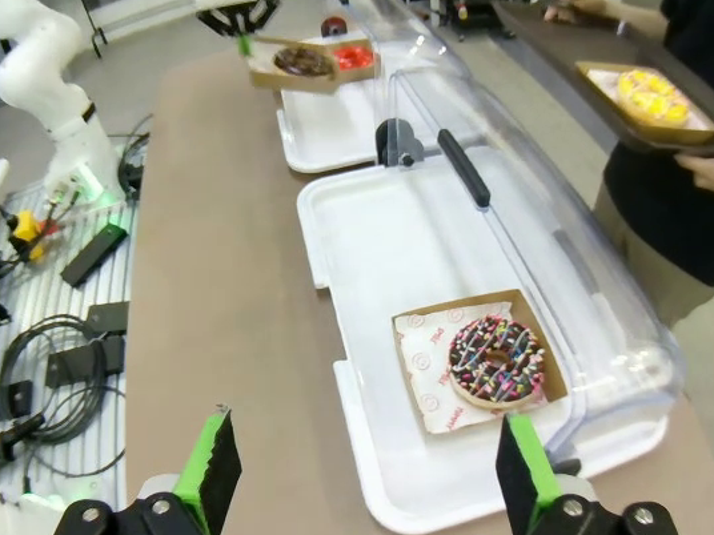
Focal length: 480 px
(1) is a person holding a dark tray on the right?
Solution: Yes, at the upper right.
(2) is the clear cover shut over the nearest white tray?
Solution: No, the clear cover is swung open to the side.
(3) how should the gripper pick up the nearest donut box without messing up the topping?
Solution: Grip the cardboard by its sides and keep it level so nothing touches the icing.
(4) Between the surface at column 229, row 92 and the sprinkled chocolate donut seen at column 496, row 359, which is nearer the lens?
Solution: sprinkled chocolate donut seen at column 496, row 359
